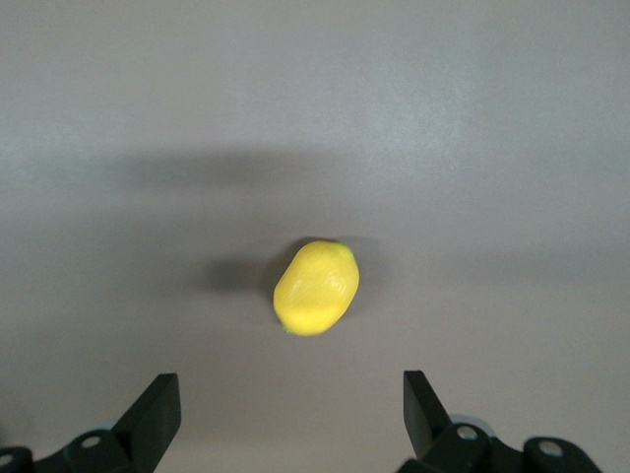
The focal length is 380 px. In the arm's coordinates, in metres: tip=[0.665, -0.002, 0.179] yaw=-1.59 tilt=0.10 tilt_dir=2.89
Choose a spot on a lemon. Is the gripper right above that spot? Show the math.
Lemon: pixel (316, 290)
Spot straight below the gripper: (305, 281)
Error right in the image ≈ 0.008 m
Error up in the image ≈ -0.007 m
Image right, in the arm's axes = (cos(yaw), sin(yaw)) = (cos(-1.59), sin(-1.59)) = (-0.019, -1.000)
Image up, in the arm's axes = (-sin(yaw), cos(yaw)) = (1.000, -0.019)
Move = error right × image right + error up × image up = 0.008 × (-0.019, -1.000) + (-0.007) × (1.000, -0.019) = (-0.007, -0.008) m
Goal = tip + move = (0.665, -0.002) + (-0.007, -0.008) = (0.658, -0.010) m
Distance to move = √((-0.007)² + (-0.008)²) = 0.011 m
Lined up (within 0.02 m)? 0.011 < 0.02, so yes
